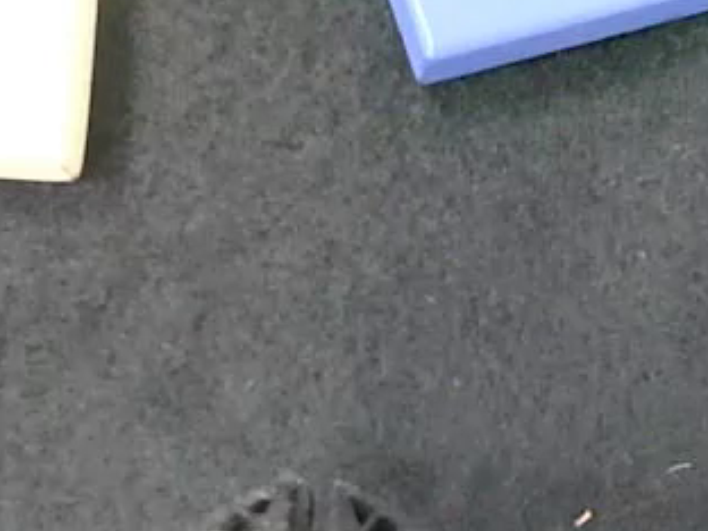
Q1. From this vantage point, how far off is point 30,253? Report lengths in cm. Roughly is fine. Reply in plain English.
A1. Seen from the camera, point 30,253 lies at a depth of 15 cm.

Q2. Range to point 534,180? Report lengths in cm. Roughly is fine. Reply in plain English.
A2. From where the picture was taken, point 534,180 is about 15 cm away.

Q3. Between point 534,180 and point 159,178, what's the distance? Report lengths in cm. Roughly is fine. Reply in plain English.
A3. The straight-line distance between point 534,180 and point 159,178 is 5 cm.

Q4. Q: distance between point 119,300 and point 271,416? Report lengths in cm. Roughly is fine. Reply in plain English.
A4. A straight line from point 119,300 to point 271,416 would be 3 cm long.

